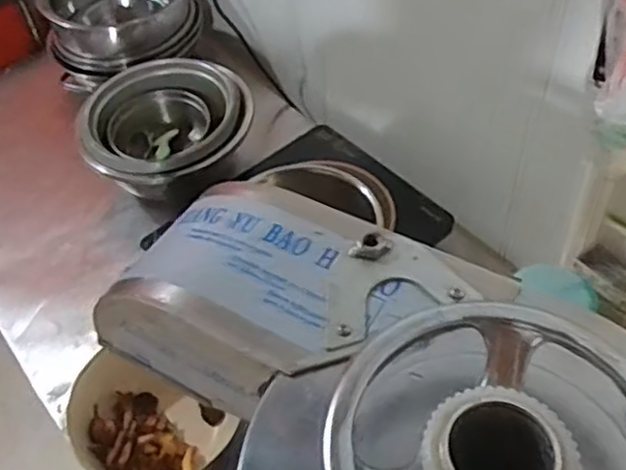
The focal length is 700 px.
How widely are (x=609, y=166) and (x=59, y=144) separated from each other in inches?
33.71

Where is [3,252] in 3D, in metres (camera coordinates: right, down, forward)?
(-0.454, 0.026, 1.013)

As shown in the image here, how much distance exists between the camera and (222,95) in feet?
3.511

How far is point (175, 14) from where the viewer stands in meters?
1.193

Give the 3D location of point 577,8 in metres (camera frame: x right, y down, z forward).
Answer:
(0.264, -0.227, 0.710)

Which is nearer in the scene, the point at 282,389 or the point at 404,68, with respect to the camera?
the point at 282,389

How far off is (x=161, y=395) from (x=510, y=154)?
53.1cm

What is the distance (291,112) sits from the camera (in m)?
1.275

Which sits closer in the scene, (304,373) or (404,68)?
(304,373)

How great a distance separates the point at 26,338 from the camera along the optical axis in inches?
35.72

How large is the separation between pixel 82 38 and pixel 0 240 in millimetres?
393

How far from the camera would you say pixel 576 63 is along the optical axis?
741 millimetres

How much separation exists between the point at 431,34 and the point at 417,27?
2.5cm

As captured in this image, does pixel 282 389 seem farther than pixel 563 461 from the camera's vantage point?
Yes

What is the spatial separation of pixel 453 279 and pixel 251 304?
0.396 feet

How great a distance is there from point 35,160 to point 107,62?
0.213 metres

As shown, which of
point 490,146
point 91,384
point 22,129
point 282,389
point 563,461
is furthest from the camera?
point 22,129

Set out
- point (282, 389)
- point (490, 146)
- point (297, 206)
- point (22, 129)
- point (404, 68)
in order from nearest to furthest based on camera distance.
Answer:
point (282, 389), point (297, 206), point (490, 146), point (404, 68), point (22, 129)

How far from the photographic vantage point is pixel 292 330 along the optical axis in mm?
404

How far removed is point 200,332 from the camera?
427 mm

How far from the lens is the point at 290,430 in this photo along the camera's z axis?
37.1 cm

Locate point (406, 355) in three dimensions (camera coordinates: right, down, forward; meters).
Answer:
(0.051, 0.066, 0.390)

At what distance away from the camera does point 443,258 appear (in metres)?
0.428
